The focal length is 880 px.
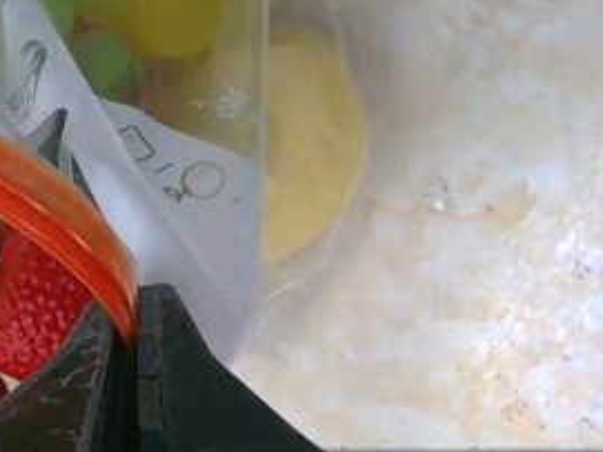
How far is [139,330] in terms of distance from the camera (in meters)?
0.113

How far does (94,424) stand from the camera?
83 mm

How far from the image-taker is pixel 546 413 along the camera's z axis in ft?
1.169

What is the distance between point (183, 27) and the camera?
0.274m

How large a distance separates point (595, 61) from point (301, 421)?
0.180 meters

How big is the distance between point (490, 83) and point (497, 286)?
0.077 m

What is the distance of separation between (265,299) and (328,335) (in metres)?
0.028

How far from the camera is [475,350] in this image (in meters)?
0.354

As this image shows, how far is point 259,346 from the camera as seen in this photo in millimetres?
366

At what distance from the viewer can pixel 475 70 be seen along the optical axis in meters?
0.327

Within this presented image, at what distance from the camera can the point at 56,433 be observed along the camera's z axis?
0.079m

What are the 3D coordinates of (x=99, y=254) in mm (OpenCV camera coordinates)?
(-30, 4, 127)

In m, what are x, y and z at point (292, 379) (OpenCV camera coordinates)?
(-0.005, 0.063, 0.368)

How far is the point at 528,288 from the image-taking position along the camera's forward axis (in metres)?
0.345

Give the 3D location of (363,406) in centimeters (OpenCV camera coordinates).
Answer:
(2.4, 7.2, 36.6)
